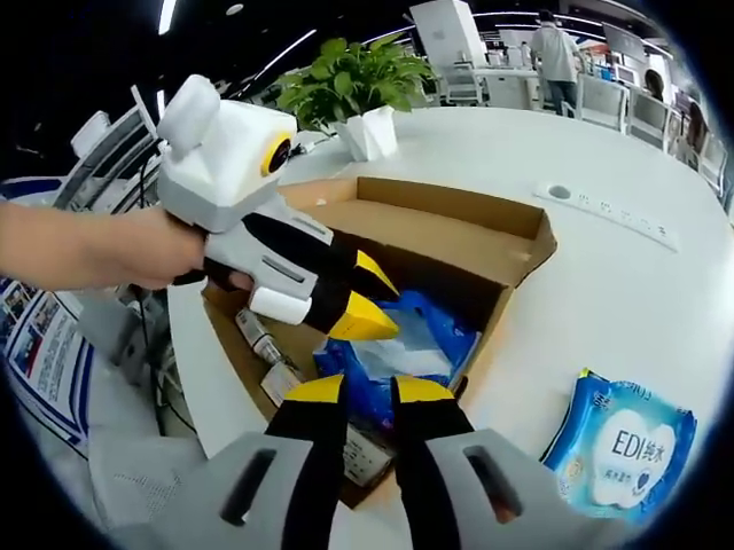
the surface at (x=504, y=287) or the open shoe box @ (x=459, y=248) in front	the surface at (x=504, y=287)
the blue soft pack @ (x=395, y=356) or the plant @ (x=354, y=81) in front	the blue soft pack
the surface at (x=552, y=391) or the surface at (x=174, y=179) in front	the surface at (x=174, y=179)
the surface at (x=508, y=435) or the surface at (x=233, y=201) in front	the surface at (x=233, y=201)
